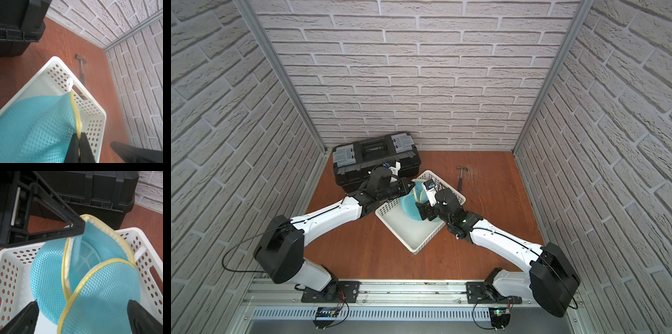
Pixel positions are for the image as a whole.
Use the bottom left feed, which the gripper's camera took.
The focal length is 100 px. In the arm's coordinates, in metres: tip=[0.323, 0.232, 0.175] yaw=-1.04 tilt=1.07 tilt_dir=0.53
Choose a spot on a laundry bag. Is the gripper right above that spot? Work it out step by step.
Laundry bag: pixel (47, 279)
Spot straight below the gripper: (84, 317)
Offset right in the picture: about -0.051 m
Offset up in the picture: about 0.036 m
Picture right, in the arm's axes = (cos(yaw), sin(yaw)) = (cos(-1.04), sin(-1.04)) = (0.506, -0.862)
Picture up, in the arm's axes = (-sin(yaw), cos(yaw)) = (0.862, 0.506)
Move = offset right * picture right + offset up * picture up = -0.051 * (0.506, -0.862) + 0.036 * (0.862, 0.506) = (0.005, 0.062) m
New position = tip + move = (0.323, 0.232) + (0.005, 0.062) = (0.328, 0.294) m
Distance to move = sqrt(0.005^2 + 0.062^2) = 0.062 m
Lined up (within 0.02 m)? 0.062 >= 0.02, so no
